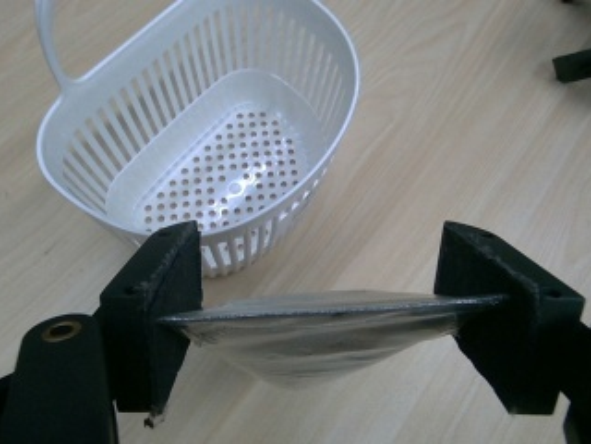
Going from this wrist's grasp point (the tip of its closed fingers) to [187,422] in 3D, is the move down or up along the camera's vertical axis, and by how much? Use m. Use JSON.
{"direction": "down", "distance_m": 0.107}

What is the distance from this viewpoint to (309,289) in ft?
0.85

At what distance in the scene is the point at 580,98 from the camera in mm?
337

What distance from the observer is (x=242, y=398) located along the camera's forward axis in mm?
234

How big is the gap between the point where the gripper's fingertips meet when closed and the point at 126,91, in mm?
155

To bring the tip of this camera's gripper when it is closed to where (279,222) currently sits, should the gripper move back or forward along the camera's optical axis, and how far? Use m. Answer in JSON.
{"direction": "forward", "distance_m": 0.088}

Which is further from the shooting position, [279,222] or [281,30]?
[281,30]

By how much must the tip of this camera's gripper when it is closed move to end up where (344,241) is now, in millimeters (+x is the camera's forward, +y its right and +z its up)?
(161, 27, -6)

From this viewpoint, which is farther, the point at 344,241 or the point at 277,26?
the point at 344,241

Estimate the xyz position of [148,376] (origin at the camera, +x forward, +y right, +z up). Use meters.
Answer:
(0.070, -0.026, -0.027)

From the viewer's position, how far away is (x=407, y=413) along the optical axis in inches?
9.45

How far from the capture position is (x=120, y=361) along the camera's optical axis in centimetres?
7.0

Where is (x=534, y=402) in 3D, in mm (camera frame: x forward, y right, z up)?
(73, 43, -33)

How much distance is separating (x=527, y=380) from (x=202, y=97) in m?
0.25

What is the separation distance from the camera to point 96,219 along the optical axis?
161mm

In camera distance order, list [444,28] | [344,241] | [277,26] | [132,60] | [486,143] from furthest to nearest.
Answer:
[444,28] > [486,143] > [344,241] > [277,26] > [132,60]

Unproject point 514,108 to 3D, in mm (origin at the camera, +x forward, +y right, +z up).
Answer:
(329, 177, 92)

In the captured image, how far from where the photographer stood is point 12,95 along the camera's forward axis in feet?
0.96

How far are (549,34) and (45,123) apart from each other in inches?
16.04

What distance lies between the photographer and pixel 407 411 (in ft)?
0.79

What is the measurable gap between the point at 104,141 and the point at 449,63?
0.28 m

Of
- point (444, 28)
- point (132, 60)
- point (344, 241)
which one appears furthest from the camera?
point (444, 28)

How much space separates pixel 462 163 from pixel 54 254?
29.3 cm

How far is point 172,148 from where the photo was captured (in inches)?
10.65

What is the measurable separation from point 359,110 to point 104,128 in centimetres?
18.7

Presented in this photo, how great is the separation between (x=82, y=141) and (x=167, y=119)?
6.4 centimetres

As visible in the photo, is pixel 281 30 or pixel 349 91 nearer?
pixel 349 91
